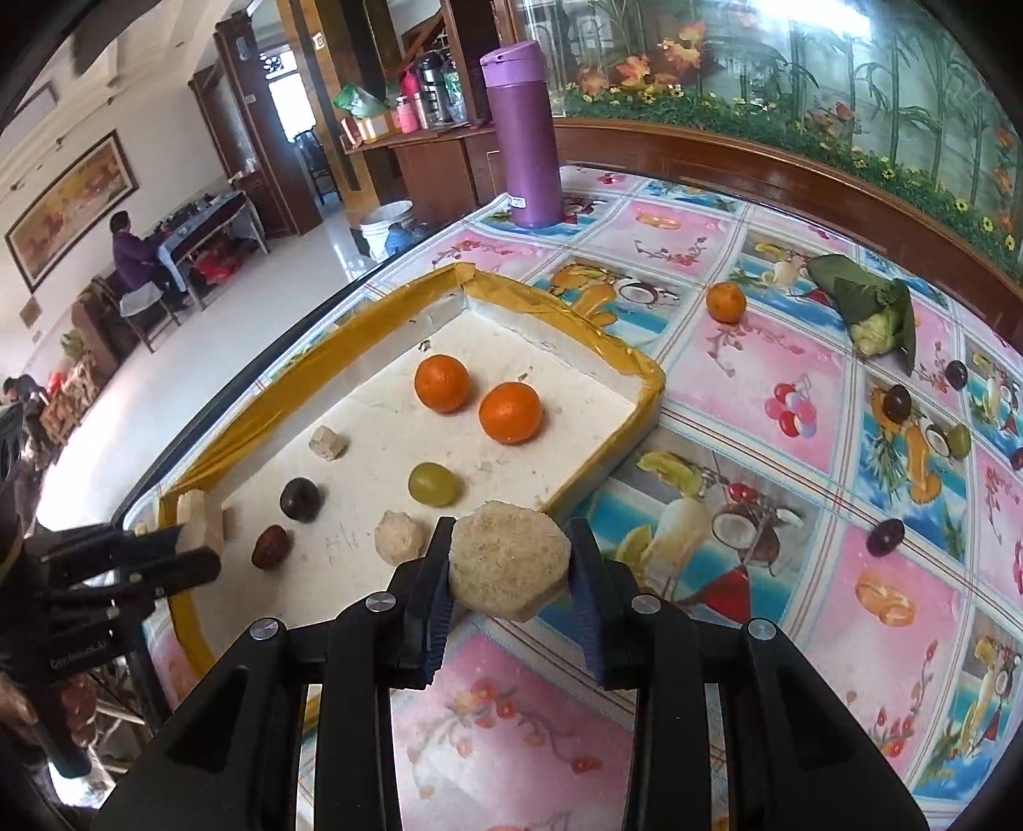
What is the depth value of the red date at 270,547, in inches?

About 7.6 in.

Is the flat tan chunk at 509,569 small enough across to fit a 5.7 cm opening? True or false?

True

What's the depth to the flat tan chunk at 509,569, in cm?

Estimated at 9.7 cm.

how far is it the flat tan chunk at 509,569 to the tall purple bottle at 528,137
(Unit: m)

0.410 m

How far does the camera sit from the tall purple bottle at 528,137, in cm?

32.8 cm, roughly.

